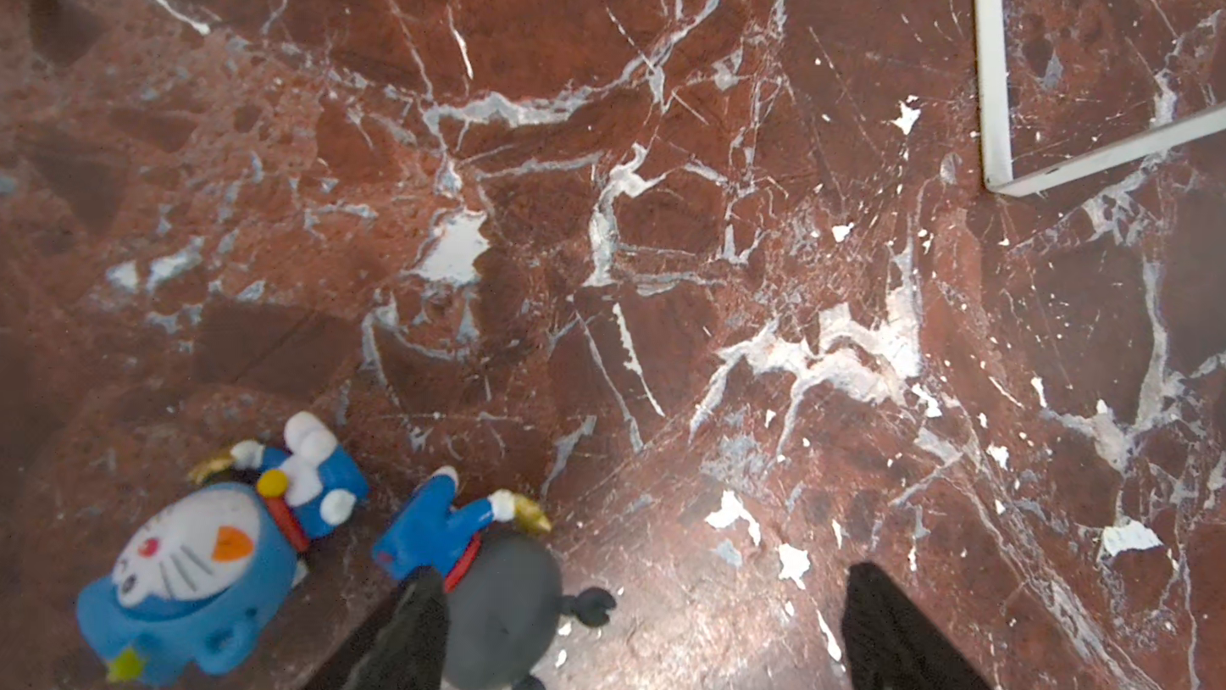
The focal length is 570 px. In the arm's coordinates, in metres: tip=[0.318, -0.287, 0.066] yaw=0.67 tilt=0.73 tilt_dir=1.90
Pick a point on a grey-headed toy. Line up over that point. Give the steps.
Grey-headed toy: pixel (505, 603)
Going straight down, the gripper lands at: (578, 532)
Error right in the picture ≈ -0.019 m
Error up in the picture ≈ -0.006 m
Picture right, in the arm's axes = (cos(yaw), sin(yaw)) = (cos(0.67), sin(0.67)) = (0.784, 0.621)
Picture up, in the arm's axes = (-sin(yaw), cos(yaw)) = (-0.621, 0.784)
Move = error right × picture right + error up × picture up = -0.019 × (0.784, 0.621) + (-0.006) × (-0.621, 0.784) = (-0.011, -0.017) m
New position = tip + move = (0.318, -0.287) + (-0.011, -0.017) = (0.307, -0.304) m
Length of the move = √((-0.011)² + (-0.017)²) = 0.02025 m
Lined up before the move (within 0.02 m)? 0.02025 ≥ 0.02, so no
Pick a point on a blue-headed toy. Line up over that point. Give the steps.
Blue-headed toy: pixel (204, 559)
Going straight down, the gripper lands at: (578, 532)
Error right in the picture ≈ -0.072 m
Error up in the picture ≈ 0.005 m (measured parallel to the ground, though from here the point appears below the landing spot)
Picture right, in the arm's axes = (cos(yaw), sin(yaw)) = (cos(0.67), sin(0.67)) = (0.784, 0.621)
Picture up, in the arm's axes = (-sin(yaw), cos(yaw)) = (-0.621, 0.784)
Move = error right × picture right + error up × picture up = -0.072 × (0.784, 0.621) + 0.005 × (-0.621, 0.784) = (-0.060, -0.041) m
New position = tip + move = (0.318, -0.287) + (-0.060, -0.041) = (0.258, -0.328) m
Length of the move = √((-0.060)² + (-0.041)²) = 0.073 m
Lined up before the move (within 0.02 m)? 0.073 ≥ 0.02, so no
